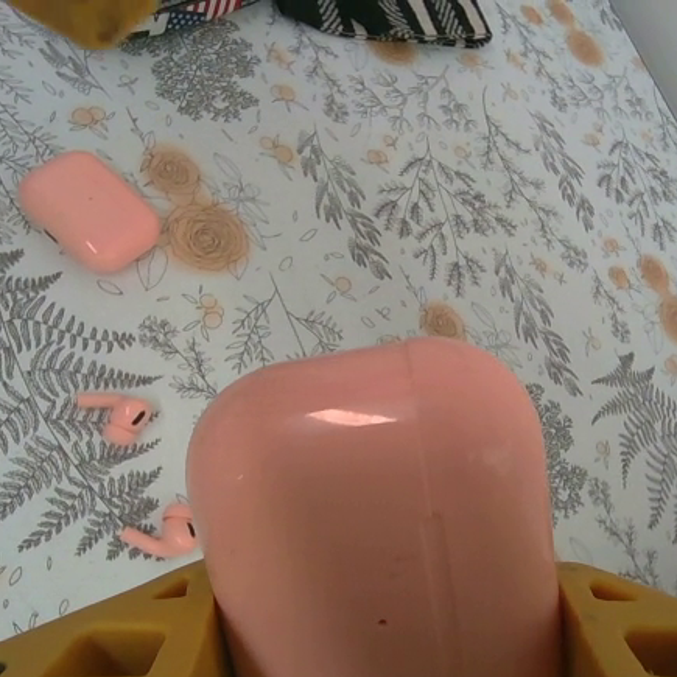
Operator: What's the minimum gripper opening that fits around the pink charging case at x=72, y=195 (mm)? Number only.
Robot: 60
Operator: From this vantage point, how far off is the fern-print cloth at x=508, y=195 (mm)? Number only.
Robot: 431
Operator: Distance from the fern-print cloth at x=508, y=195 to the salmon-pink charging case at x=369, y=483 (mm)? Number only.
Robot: 396
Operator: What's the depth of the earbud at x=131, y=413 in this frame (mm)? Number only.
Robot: 266
